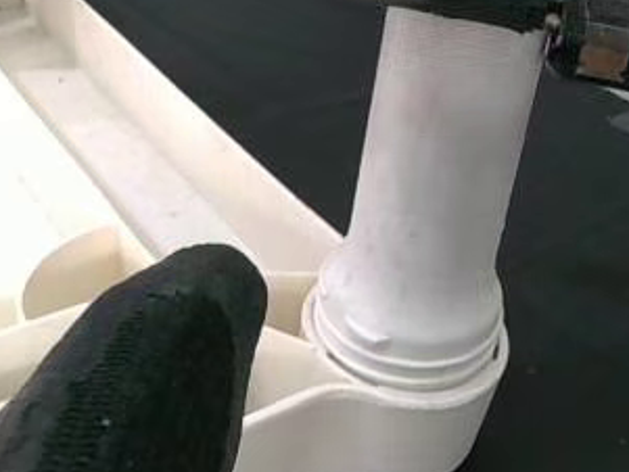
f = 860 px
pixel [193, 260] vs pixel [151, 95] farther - pixel [151, 95]
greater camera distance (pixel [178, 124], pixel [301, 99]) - pixel [301, 99]
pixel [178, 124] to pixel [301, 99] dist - 93 mm
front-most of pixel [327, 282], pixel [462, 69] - pixel [462, 69]
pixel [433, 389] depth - 230 mm
